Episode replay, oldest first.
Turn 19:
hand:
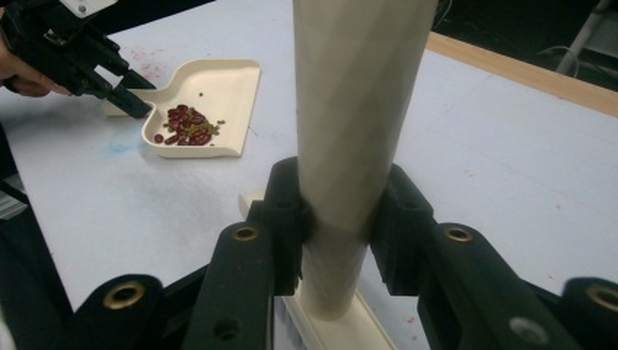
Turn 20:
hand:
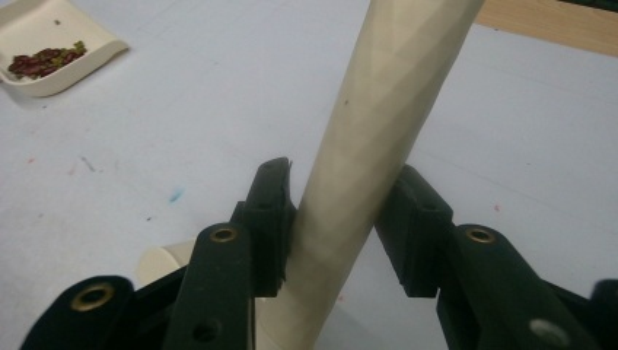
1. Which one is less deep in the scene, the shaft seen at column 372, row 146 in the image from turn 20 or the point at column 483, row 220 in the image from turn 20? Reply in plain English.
Looks like the shaft seen at column 372, row 146 in the image from turn 20.
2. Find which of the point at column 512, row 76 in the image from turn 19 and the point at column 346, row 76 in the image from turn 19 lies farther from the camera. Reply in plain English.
My answer is the point at column 512, row 76 in the image from turn 19.
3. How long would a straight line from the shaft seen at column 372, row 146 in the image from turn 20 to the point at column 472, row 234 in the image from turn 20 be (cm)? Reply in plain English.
They're about 3.0 centimeters apart.
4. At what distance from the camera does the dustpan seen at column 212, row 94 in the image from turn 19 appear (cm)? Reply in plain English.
About 40.0 centimeters.
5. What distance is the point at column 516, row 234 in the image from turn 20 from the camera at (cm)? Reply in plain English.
18.1 centimeters, roughly.
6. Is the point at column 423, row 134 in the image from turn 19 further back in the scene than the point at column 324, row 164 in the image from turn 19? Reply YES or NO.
YES
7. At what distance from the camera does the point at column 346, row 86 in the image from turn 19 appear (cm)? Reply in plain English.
Close to 6.1 centimeters.
